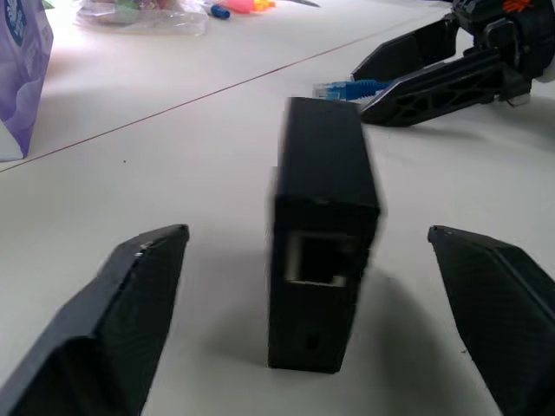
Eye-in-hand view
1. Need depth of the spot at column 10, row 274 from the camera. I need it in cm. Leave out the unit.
11.3
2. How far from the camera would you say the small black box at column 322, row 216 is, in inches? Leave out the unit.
2.7
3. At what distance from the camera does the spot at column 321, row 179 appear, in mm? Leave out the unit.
71
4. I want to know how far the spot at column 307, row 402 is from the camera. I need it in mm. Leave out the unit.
86
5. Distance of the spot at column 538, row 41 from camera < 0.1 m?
no
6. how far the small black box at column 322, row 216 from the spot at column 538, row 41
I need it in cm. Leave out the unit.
18.5
